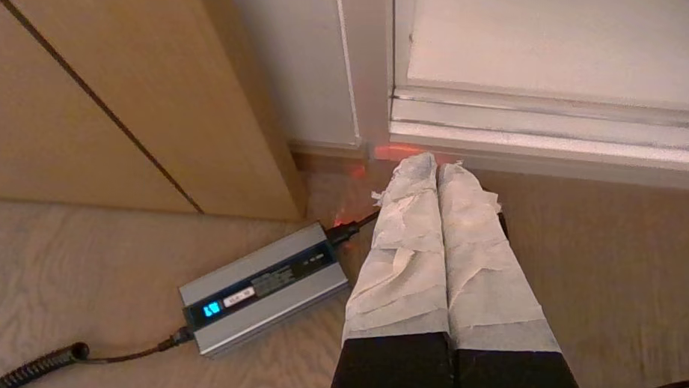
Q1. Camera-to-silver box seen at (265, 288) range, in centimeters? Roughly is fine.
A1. 70 cm

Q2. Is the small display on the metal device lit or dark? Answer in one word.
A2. Lit

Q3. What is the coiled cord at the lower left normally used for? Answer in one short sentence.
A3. It normally carries electrical power or signals while being able to stretch.

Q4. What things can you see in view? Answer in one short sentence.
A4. I can see a silver and black power device with cables, a wooden panel, a pale frame by the wall, the floor, and my taped gripper fingers.

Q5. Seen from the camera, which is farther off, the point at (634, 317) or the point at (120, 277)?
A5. The point at (120, 277)

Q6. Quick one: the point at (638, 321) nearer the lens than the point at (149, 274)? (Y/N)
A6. Y

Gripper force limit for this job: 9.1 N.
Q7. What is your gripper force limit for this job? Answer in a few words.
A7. 9.1 N

